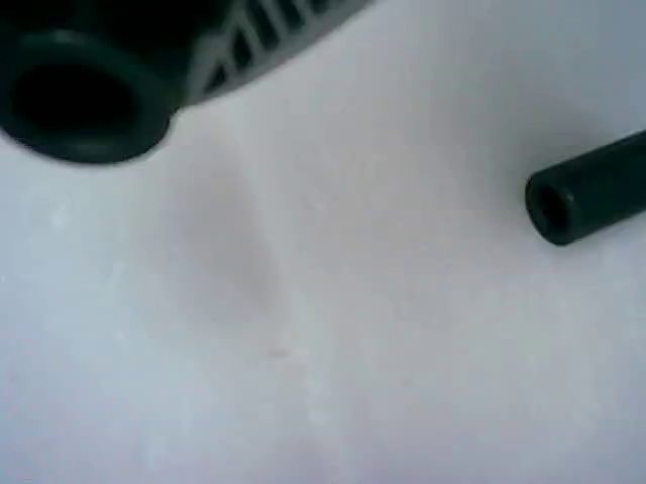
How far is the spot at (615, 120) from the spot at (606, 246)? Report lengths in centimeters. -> 5.3 cm
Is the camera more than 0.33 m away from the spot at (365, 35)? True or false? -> false
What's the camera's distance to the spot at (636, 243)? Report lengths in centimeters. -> 19.4 cm
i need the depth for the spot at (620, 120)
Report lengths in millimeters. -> 193 mm
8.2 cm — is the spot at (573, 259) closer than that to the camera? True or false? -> false
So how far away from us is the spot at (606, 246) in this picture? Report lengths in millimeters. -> 196 mm
